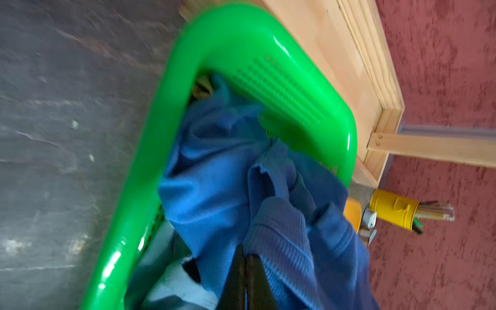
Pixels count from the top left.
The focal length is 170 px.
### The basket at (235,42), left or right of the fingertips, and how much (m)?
left 0.008

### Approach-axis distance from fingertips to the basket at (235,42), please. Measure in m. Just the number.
0.093

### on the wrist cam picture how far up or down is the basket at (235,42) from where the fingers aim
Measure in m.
up 0.099

